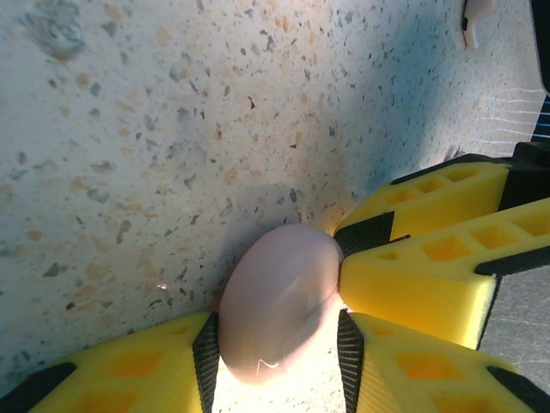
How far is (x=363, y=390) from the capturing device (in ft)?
0.244

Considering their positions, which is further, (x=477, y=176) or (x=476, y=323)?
(x=477, y=176)

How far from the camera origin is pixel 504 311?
7.6cm

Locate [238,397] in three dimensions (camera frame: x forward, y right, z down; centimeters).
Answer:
(11.6, -1.3, 6.7)

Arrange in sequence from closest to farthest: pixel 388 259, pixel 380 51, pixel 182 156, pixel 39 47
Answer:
1. pixel 39 47
2. pixel 182 156
3. pixel 388 259
4. pixel 380 51

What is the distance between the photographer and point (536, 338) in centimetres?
7.8

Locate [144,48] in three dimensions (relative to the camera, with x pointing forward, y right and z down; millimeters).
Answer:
(62, -24, -29)

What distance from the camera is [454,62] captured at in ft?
0.594

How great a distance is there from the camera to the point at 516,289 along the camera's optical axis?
73 millimetres

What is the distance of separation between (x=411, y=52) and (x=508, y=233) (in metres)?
0.091

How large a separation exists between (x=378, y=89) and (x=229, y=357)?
10.7 cm

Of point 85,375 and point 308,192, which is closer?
point 85,375

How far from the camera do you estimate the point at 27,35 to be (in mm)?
49

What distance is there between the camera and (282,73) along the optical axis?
0.089 meters

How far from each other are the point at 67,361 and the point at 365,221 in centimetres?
9.0

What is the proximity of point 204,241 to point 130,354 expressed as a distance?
30 mm

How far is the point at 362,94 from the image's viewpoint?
12.1 cm

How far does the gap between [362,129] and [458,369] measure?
89 mm

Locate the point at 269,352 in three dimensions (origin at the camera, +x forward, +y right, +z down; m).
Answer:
(0.085, -0.001, 0.037)

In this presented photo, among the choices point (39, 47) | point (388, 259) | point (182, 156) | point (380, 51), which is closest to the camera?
point (39, 47)

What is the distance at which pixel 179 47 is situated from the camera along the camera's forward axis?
66 mm

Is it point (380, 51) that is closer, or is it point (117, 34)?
point (117, 34)
